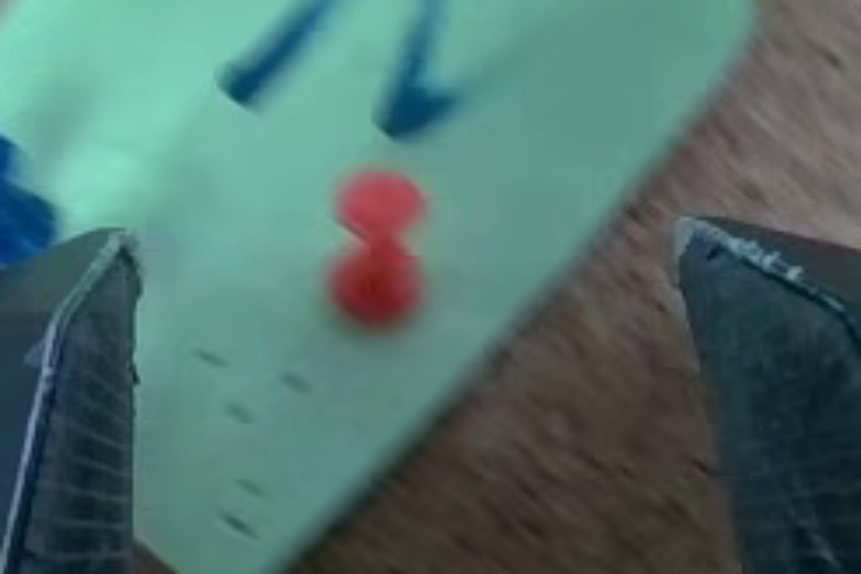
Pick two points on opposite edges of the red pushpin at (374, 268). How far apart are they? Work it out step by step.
Actual size ≈ 1.3 cm
Endpoints: (372, 327), (379, 173)
Size in pixels = √((379 − 372)² + (327 − 173)²) = 154 px
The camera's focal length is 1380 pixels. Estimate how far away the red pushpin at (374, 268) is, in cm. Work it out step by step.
Distance = focal length × actual size ÷ size in pixels = 1380 × 1.3 ÷ 154 = 11.6 cm
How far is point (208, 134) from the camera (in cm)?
11.4
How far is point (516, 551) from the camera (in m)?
0.098
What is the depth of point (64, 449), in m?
0.081
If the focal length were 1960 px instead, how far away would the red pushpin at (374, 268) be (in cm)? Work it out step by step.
Distance = focal length × actual size ÷ size in pixels = 1960 × 1.3 ÷ 154 = 16.5 cm
